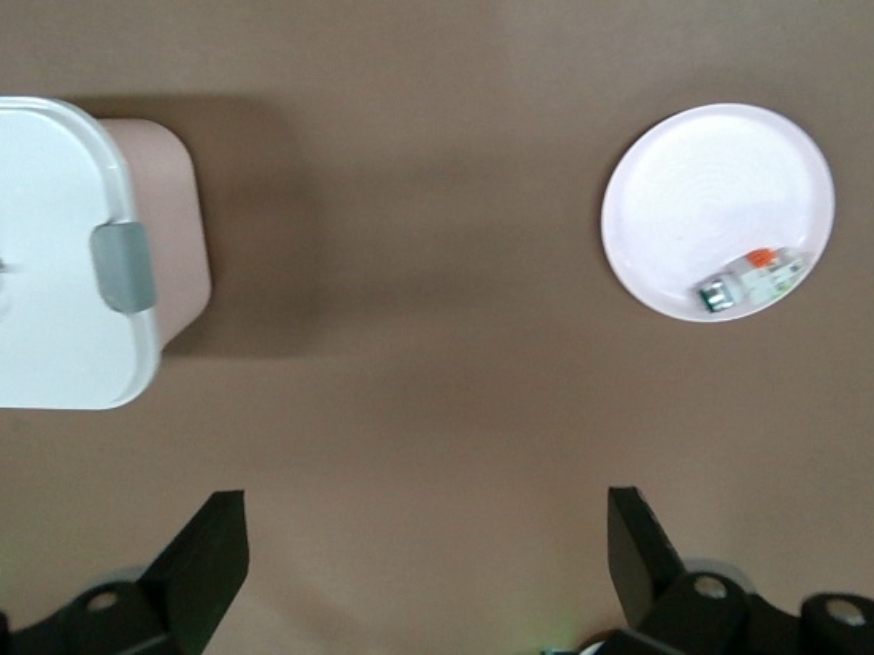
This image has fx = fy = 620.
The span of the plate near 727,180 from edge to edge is seven inches.
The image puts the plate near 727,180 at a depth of twenty inches.
